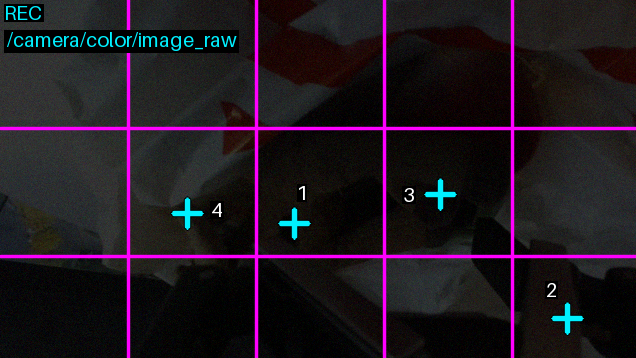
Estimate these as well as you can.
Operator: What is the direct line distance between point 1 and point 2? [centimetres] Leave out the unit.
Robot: 9.3
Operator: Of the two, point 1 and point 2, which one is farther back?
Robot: point 1
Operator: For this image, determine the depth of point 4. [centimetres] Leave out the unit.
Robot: 20.5
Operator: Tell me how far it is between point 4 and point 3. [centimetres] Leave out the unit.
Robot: 13.6
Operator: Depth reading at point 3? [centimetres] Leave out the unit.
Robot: 15.7
